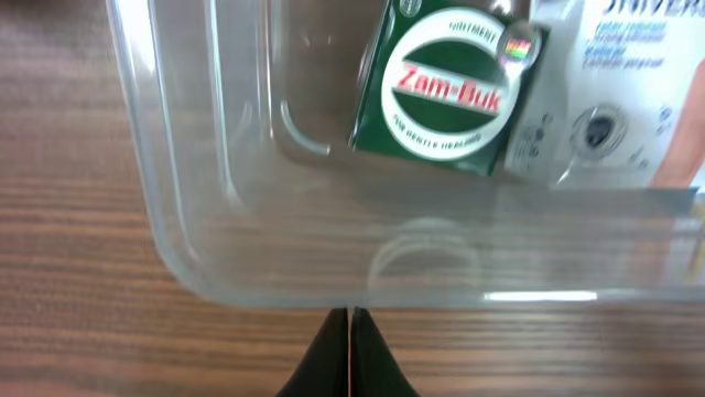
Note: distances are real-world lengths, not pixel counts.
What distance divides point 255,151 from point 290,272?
0.226ft

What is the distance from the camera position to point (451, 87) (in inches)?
5.42

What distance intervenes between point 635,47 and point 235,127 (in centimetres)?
16.1

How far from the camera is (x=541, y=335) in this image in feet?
0.741

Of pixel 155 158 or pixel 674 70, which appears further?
pixel 155 158

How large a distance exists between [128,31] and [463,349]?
9.64 inches

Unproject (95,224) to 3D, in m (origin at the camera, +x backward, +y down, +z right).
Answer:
(-0.178, 0.012, -0.130)

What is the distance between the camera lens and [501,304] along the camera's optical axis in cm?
21.5

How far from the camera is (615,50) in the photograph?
124 millimetres

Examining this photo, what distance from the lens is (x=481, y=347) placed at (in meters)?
0.225

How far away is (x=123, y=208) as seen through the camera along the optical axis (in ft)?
0.581

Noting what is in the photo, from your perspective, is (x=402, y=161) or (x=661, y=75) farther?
(x=402, y=161)

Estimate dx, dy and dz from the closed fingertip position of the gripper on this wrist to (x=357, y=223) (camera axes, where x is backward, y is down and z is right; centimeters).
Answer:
(-9.4, -2.1, 0.3)

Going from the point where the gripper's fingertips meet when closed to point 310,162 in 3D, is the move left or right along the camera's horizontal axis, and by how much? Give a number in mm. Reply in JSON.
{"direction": "left", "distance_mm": 20}

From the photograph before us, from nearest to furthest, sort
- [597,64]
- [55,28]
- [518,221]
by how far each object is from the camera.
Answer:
[597,64]
[55,28]
[518,221]

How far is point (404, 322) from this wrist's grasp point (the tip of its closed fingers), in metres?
0.129

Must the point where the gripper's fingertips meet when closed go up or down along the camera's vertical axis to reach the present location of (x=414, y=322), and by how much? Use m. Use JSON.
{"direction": "down", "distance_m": 0.040}

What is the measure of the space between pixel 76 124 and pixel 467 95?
0.173 meters

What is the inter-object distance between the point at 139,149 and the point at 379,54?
120mm

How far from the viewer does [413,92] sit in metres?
0.137

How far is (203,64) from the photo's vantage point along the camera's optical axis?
0.517 feet

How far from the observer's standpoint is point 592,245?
0.673 ft

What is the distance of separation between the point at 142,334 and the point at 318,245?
0.377 ft

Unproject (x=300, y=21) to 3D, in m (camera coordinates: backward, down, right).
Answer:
(-0.155, -0.077, -0.023)

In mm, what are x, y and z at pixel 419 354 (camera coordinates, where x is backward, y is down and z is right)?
(-223, 97, 41)

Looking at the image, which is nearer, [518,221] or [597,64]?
[597,64]

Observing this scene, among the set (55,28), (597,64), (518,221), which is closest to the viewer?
(597,64)
